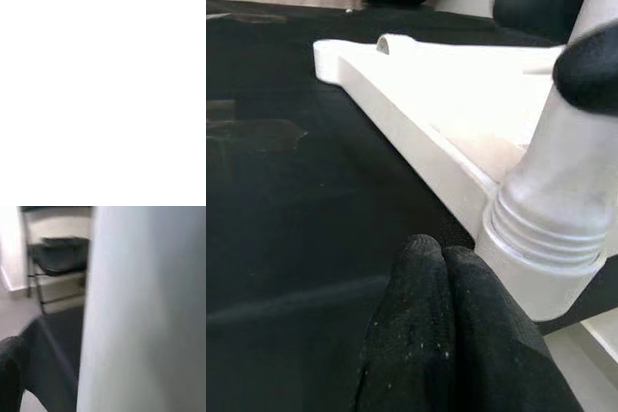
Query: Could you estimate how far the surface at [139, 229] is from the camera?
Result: Estimated at 2.6 inches.
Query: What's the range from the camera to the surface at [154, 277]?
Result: It's 2.7 inches away.
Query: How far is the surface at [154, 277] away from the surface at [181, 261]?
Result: approx 0.3 inches
